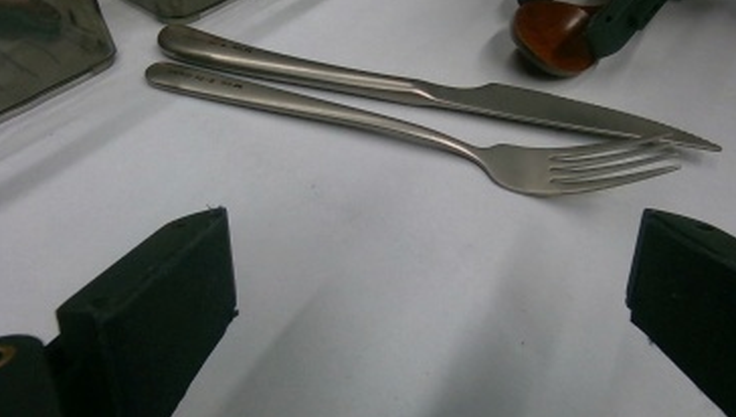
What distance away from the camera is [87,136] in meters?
0.153

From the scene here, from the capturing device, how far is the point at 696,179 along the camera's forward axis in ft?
0.558

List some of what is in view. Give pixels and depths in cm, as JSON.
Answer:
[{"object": "fork", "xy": [389, 126], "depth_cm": 16.4}]

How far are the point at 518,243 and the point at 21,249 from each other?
14.7 cm

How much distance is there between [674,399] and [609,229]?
56 millimetres

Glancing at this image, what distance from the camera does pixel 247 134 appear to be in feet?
0.527

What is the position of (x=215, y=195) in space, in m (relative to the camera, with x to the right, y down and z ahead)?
(-0.049, -0.004, 0.144)

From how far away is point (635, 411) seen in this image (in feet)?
0.378

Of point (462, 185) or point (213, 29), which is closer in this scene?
point (462, 185)

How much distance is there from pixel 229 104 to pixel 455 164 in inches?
3.49

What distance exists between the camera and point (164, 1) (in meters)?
0.186

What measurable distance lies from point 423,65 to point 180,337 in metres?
0.160

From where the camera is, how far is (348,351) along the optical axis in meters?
0.119

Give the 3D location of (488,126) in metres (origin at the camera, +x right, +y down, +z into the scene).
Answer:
(0.049, -0.033, 0.175)

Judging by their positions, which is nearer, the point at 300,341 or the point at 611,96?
the point at 300,341

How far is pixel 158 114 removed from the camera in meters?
0.163

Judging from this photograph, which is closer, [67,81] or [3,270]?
[3,270]

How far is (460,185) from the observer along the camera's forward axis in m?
0.156
